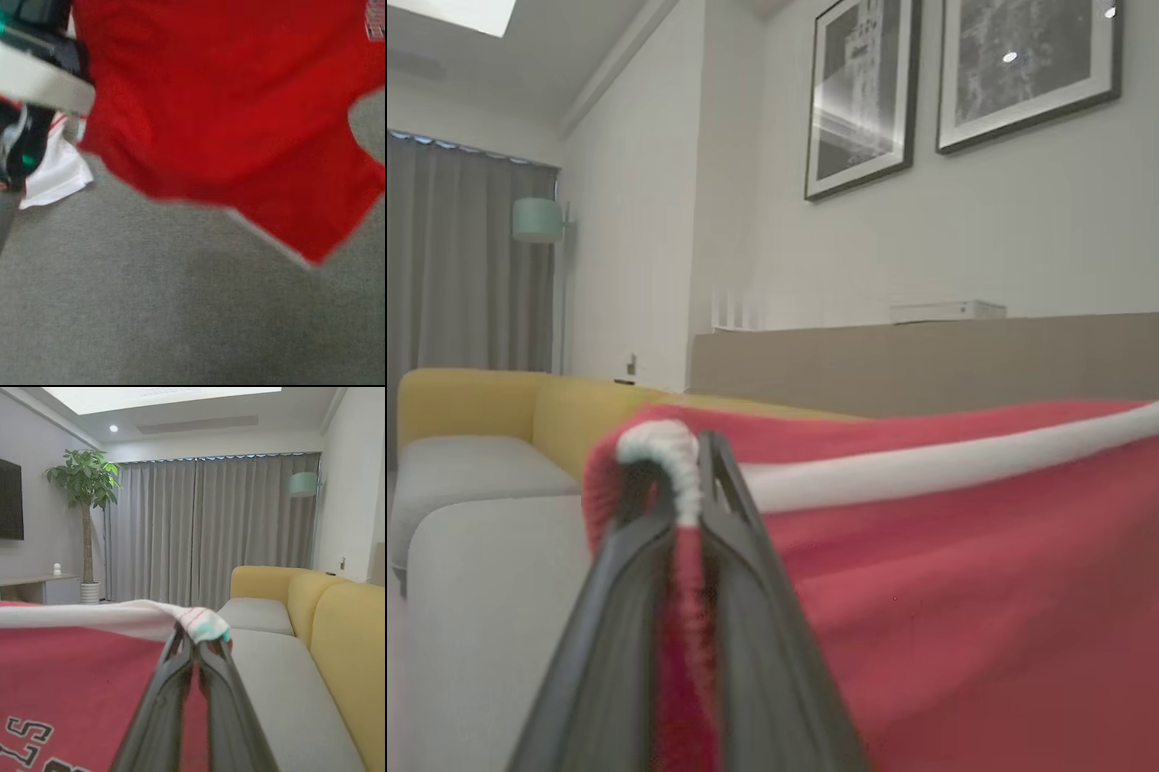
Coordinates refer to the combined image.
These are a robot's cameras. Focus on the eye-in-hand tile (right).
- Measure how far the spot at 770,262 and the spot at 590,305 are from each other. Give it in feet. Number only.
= 4.4
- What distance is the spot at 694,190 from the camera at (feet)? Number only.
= 6.5
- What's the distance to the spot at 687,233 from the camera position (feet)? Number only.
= 6.6
